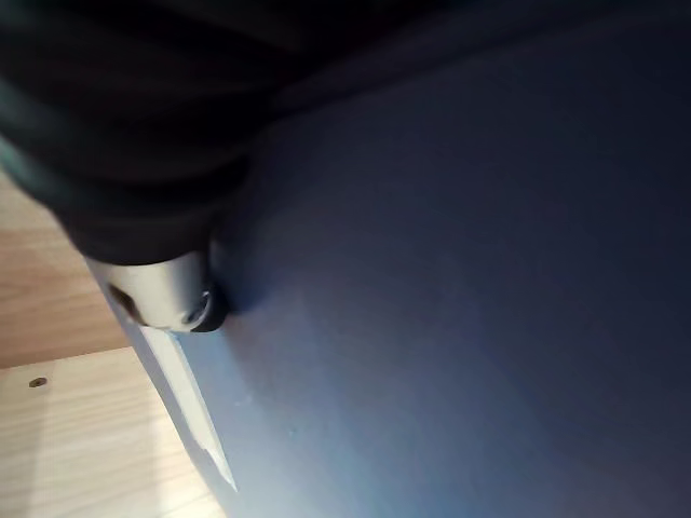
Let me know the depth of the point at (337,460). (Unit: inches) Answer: Around 4.8 inches.
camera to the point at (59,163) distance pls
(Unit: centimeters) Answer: It's roughly 6.8 centimeters from the lens.
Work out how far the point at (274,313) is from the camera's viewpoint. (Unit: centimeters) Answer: Looks like 10.4 centimeters.
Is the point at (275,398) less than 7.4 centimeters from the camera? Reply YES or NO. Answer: NO.
